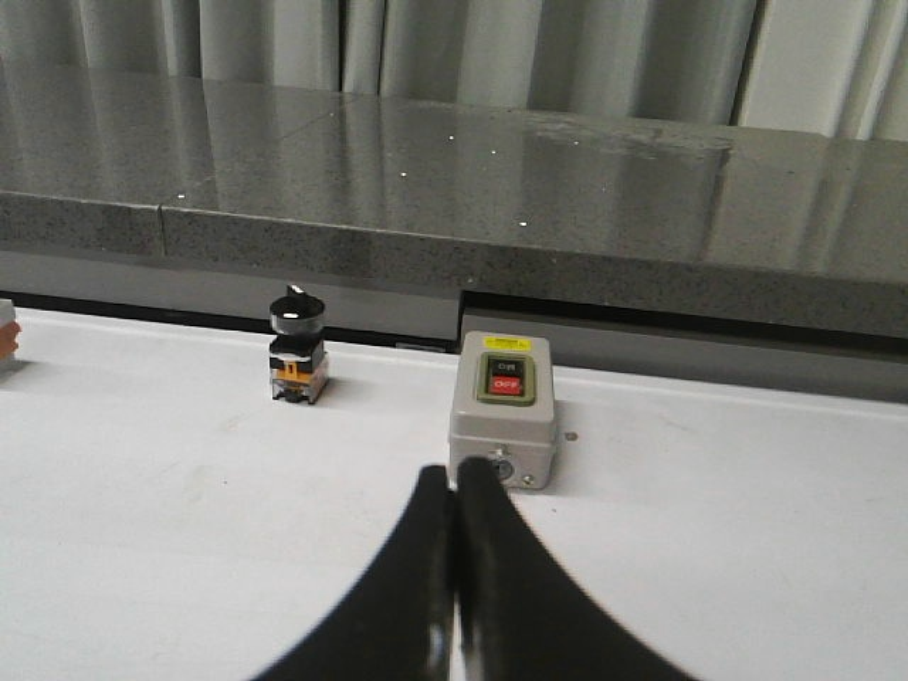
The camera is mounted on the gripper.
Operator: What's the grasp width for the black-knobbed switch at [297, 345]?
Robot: around 1.3 inches
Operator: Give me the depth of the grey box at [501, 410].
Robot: around 15.0 inches
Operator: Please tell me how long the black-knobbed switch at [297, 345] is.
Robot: around 3.0 inches
